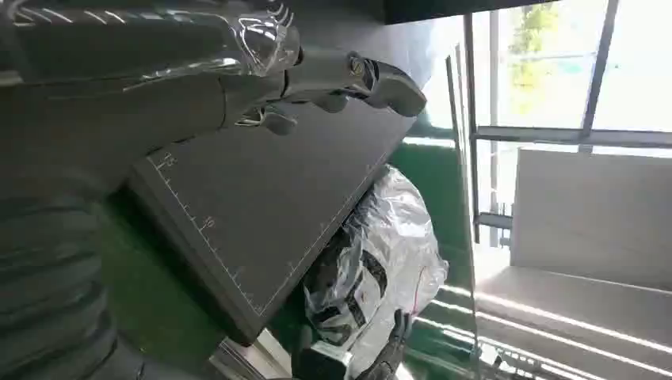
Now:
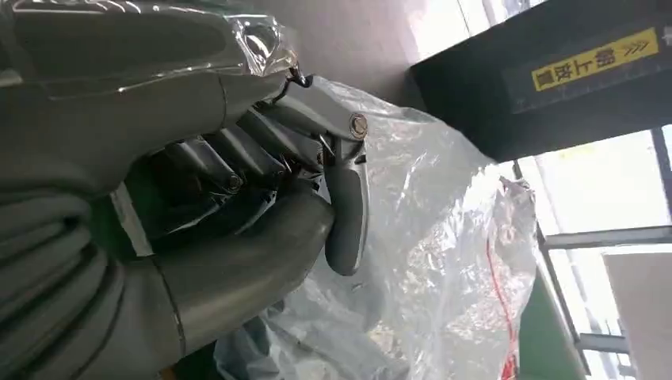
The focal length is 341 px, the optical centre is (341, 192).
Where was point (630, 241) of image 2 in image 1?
[544, 139]
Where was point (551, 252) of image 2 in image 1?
[479, 141]
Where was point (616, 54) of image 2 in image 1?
out of view
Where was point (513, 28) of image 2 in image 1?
out of view
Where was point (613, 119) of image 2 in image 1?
out of view
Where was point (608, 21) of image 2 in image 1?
out of view
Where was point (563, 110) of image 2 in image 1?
out of view
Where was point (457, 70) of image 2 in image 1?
out of view
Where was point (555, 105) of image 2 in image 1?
out of view
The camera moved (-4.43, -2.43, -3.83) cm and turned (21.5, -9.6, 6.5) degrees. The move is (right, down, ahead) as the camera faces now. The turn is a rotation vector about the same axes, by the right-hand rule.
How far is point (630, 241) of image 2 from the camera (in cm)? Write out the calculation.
Match in image 1: (544, 139)
Lens distortion: small
Without the rotation = (544, 139) rotated by (-21.5, 9.6, -6.5) degrees = (630, 241)
Parallax in x = 630 - 630 = 0 px, too small to triangulate
Depth by eye ≈ 345.7 cm
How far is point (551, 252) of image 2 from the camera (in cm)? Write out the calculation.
Match in image 1: (479, 141)
Lens distortion: small
Without the rotation = (479, 141) rotated by (-21.5, 9.6, -6.5) degrees = (553, 251)
Parallax in x = 553 - 551 = 2 px, too small to triangulate
Depth by eye ≈ 396.6 cm
